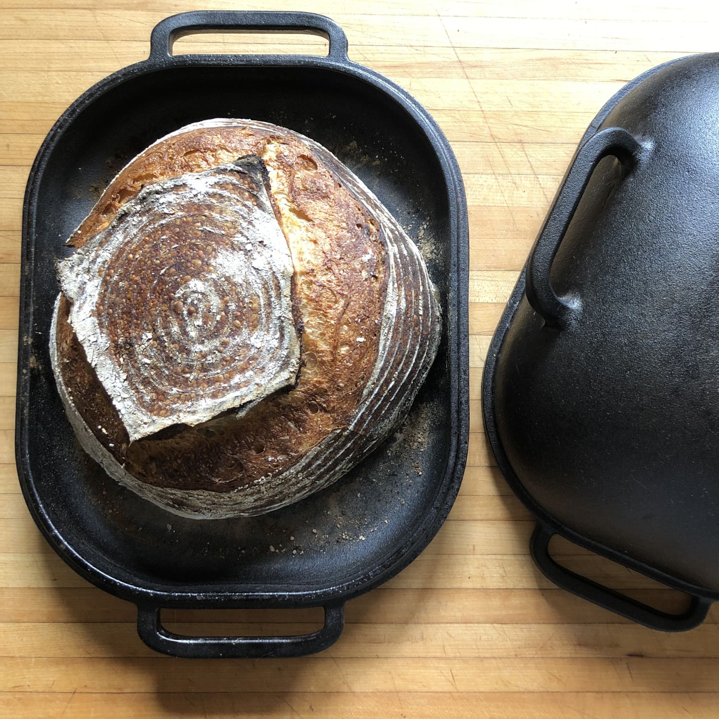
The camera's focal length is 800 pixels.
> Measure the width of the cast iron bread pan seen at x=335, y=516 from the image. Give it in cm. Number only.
27.4
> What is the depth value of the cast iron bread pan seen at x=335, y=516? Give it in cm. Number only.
50.5
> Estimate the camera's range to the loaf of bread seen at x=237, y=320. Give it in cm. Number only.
40.9
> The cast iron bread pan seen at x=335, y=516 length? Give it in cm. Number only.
39.4
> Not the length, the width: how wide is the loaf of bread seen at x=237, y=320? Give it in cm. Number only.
20.7
